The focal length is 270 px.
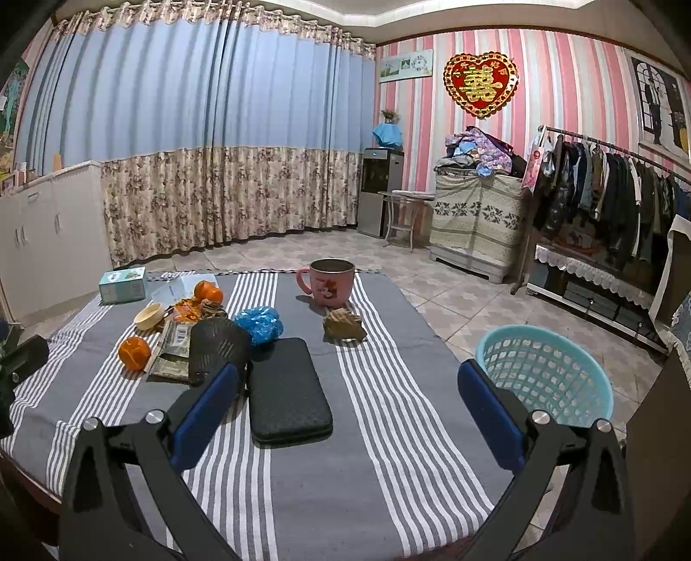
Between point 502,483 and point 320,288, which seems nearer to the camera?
point 502,483

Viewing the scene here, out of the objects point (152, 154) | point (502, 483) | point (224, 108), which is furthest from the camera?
point (224, 108)

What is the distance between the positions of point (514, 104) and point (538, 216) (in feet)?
3.709

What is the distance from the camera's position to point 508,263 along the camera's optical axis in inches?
73.52

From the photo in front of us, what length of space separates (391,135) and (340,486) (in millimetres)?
3099

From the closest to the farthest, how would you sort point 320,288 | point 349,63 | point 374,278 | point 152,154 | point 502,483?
point 502,483, point 320,288, point 374,278, point 152,154, point 349,63

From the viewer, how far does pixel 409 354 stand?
35.5 cm

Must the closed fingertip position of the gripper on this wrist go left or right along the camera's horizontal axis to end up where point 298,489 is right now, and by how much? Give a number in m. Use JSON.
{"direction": "left", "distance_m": 0.040}

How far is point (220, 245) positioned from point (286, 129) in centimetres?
134.2

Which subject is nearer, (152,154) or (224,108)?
(152,154)

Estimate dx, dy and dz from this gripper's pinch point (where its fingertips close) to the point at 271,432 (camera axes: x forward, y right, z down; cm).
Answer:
(7.7, -6.9, 9.8)

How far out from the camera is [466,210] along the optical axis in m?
1.958

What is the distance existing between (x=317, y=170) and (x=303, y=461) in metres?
2.900

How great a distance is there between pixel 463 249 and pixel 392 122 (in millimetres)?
1766

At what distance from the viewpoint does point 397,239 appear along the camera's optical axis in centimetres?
285.8

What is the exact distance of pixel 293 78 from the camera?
209.6cm

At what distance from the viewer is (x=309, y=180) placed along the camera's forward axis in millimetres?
2716

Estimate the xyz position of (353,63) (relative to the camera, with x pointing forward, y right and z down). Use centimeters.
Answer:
(239.6, 8.0, -265.5)

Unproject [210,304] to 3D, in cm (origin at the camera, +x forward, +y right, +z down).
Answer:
(34.7, -19.5, 3.0)

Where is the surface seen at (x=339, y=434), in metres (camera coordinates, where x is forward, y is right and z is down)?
(0.226, -0.006, 0.145)

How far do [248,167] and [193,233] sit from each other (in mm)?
810

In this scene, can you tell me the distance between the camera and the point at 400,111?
2.619 meters

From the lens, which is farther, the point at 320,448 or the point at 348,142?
the point at 348,142

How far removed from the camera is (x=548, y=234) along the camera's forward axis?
1.462 metres

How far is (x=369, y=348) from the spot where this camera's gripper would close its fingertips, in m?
0.238

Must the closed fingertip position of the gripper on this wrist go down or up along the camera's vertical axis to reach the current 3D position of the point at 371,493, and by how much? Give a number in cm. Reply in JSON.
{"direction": "down", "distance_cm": 13.4}

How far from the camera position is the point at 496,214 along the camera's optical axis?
177.6 cm
